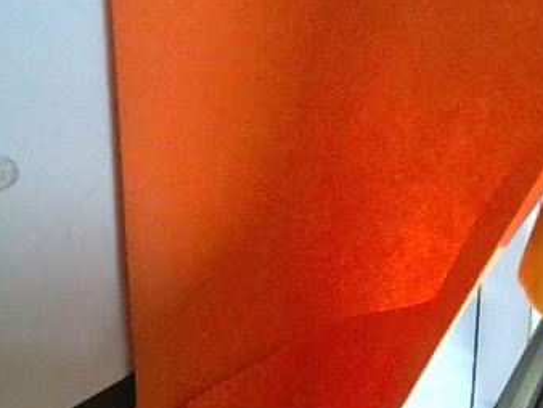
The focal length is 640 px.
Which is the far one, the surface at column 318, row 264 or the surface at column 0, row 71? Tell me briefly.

That would be the surface at column 318, row 264.

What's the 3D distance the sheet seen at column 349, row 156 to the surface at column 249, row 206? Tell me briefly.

Around 0.7 inches.

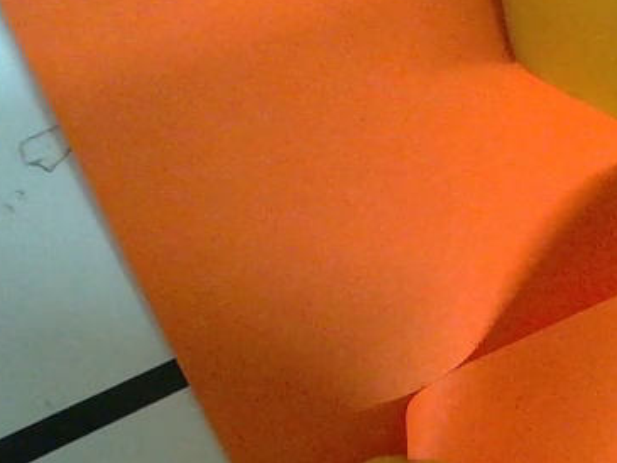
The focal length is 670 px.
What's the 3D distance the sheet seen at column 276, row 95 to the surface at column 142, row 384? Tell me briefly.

Around 1.5 inches.

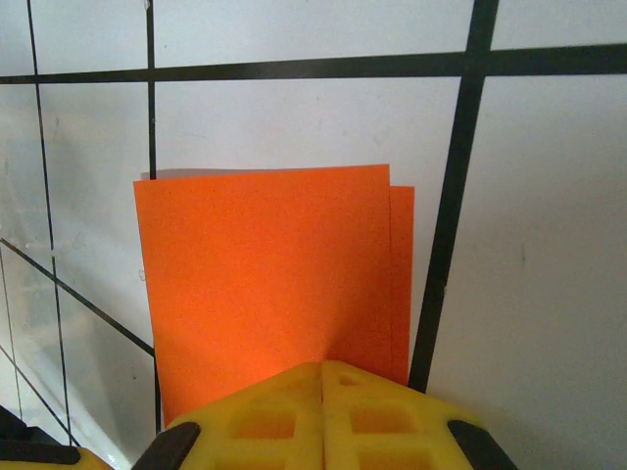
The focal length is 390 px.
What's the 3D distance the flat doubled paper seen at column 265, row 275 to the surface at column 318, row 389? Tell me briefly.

Around 1.4 inches.

